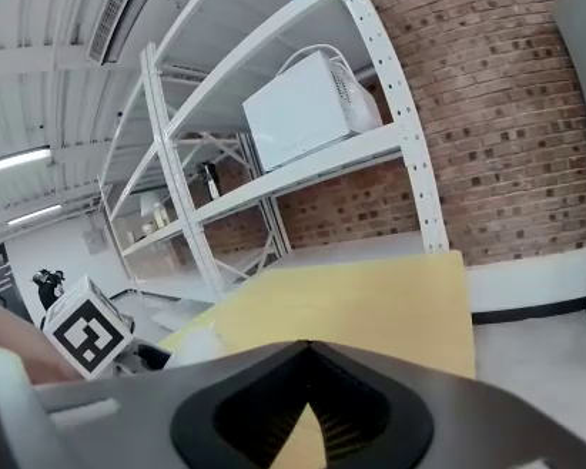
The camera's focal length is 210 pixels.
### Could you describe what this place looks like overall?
It's an indoor workspace with tall white metal shelving, a brick wall and a pale ceiling with strip lights. A yellow surface sits in the middle, and a dark gripper fills the bottom of the view. On the left there is a white cube with a black-and-white square marker on it.

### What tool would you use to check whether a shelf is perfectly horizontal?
A spirit level

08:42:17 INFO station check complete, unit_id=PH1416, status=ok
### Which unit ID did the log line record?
PH1416

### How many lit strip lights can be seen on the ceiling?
Two

### which one is more distant the surface at (404, 328) or the tabletop located at (351, 300)
Answer in JSON.
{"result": "tabletop located at (351, 300)"}

### What distance separates the surface at (482, 324) from the camera? Give it in millimeters. Answer in JSON.
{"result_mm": 819}

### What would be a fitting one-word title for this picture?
Workshop

